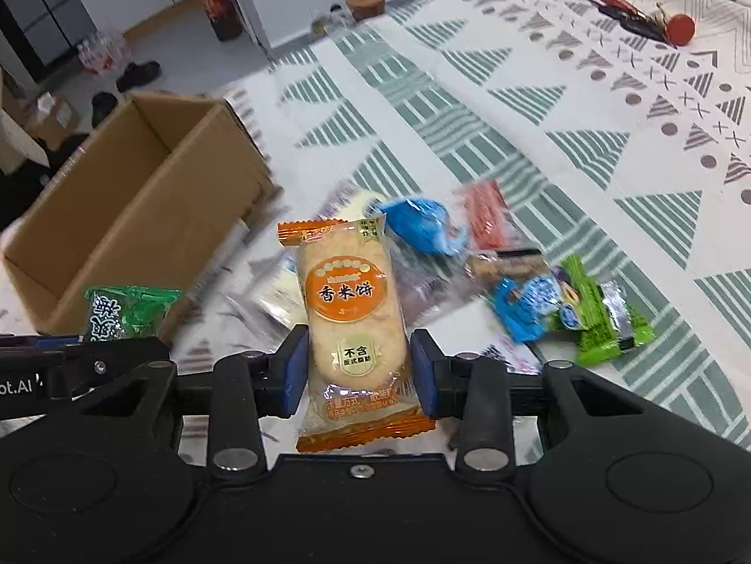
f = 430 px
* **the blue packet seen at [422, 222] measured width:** 4 cm.
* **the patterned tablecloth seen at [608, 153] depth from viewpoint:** 30 cm.
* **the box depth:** 25 cm.
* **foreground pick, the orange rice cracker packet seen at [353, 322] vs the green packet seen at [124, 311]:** The orange rice cracker packet.
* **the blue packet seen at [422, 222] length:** 6 cm.
